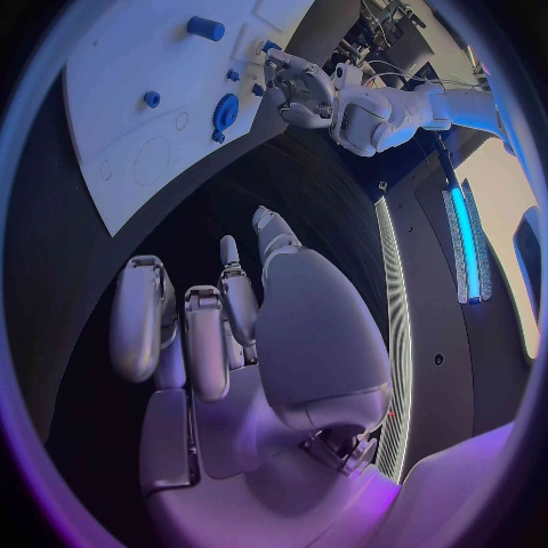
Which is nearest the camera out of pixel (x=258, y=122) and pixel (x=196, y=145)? pixel (x=196, y=145)
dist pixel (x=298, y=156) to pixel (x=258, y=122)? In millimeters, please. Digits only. 1184
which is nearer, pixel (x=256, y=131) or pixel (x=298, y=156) pixel (x=256, y=131)
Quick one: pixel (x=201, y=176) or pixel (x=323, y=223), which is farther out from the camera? pixel (x=323, y=223)
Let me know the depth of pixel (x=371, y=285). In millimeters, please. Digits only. 1231
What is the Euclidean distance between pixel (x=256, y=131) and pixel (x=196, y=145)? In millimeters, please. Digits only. 277
